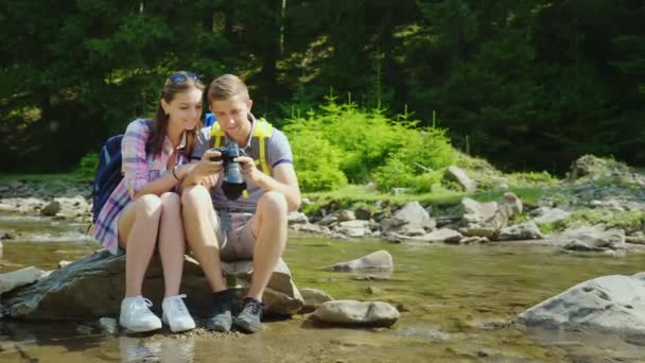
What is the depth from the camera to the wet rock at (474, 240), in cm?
808.6
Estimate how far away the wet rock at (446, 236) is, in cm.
824.2
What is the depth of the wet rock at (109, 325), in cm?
343.0
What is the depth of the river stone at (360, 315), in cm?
358.4
